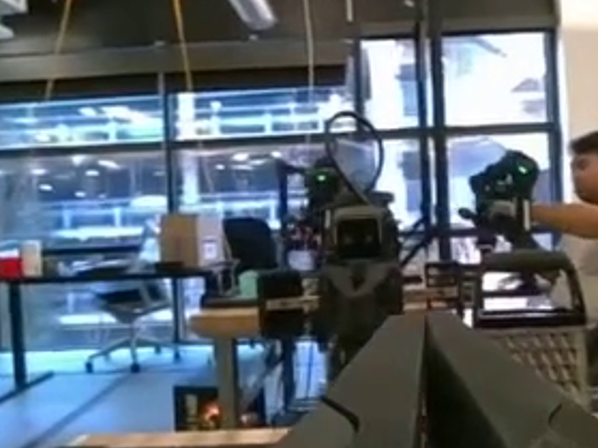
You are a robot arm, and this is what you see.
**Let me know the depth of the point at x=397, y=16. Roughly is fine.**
484 cm

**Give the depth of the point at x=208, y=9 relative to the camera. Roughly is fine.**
500 cm

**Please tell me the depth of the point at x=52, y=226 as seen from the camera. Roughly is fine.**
516 cm

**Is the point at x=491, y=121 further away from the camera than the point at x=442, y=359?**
Yes

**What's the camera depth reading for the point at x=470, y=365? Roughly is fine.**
8 cm

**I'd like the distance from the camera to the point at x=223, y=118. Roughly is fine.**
502 cm

